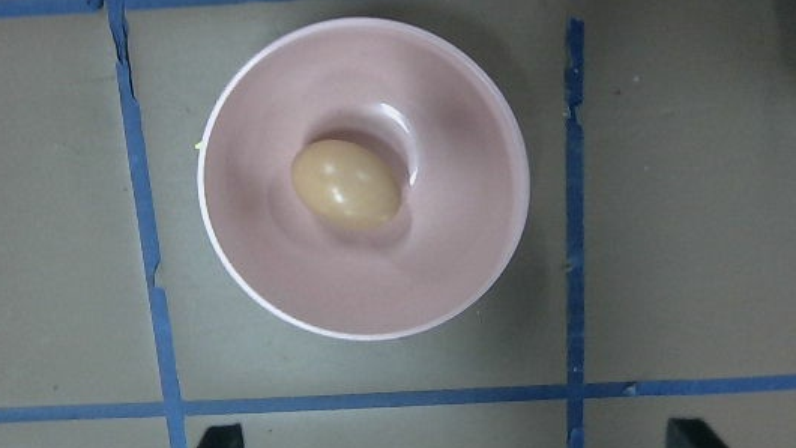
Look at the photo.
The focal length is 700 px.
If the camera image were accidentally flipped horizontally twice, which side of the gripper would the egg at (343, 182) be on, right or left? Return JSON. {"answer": "left"}
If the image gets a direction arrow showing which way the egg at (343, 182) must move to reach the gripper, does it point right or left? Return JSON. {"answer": "right"}
